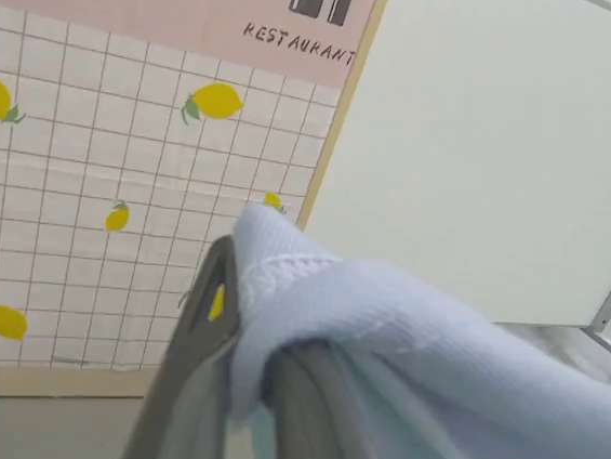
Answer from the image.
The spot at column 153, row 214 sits 77.4cm from the camera.
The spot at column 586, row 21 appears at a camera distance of 117.8cm.
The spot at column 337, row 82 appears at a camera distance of 79.5cm.
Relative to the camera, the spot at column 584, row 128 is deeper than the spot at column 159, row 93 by 64.0cm.
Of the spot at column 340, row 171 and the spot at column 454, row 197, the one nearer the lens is the spot at column 340, row 171.
